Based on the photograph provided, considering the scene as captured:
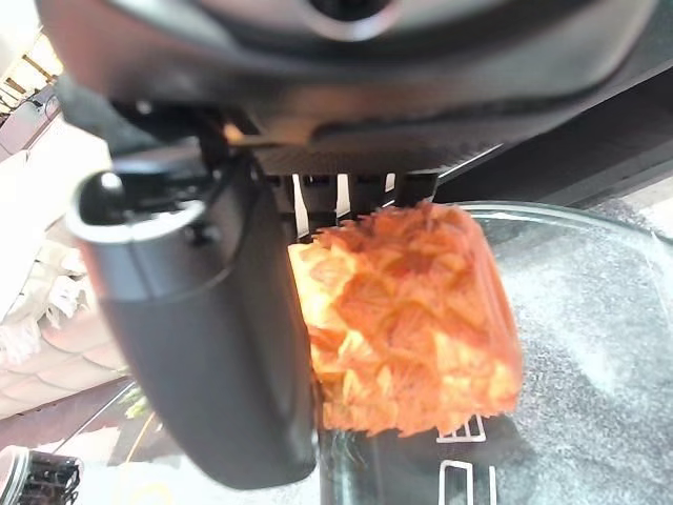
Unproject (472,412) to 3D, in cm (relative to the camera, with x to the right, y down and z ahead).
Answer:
(4.2, 4.5, 9.5)

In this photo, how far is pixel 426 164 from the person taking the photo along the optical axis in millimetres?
77

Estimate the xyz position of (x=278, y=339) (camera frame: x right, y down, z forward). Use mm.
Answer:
(-11, 15, 63)

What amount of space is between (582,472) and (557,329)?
5.7 cm

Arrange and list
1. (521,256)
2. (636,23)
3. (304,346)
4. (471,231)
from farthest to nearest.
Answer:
1. (521,256)
2. (471,231)
3. (304,346)
4. (636,23)

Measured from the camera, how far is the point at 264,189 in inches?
2.39

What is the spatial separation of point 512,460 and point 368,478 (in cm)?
7.0

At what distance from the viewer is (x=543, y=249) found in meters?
0.17

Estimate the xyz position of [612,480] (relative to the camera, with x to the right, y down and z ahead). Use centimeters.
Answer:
(10.2, 7.9, 11.3)

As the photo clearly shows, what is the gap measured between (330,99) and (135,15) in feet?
0.09

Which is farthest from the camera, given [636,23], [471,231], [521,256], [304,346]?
[521,256]

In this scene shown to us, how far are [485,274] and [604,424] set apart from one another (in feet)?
0.28

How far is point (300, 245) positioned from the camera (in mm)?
122

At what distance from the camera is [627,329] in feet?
0.43

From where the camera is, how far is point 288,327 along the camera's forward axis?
67 millimetres

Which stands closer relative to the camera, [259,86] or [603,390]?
[259,86]

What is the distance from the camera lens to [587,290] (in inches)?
5.79

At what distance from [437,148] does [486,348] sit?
0.200 feet

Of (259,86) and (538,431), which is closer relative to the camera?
(259,86)

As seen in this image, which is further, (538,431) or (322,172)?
(538,431)

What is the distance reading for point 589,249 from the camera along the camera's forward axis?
154mm

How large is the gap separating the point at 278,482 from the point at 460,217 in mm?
93

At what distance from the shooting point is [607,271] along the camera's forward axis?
0.15m
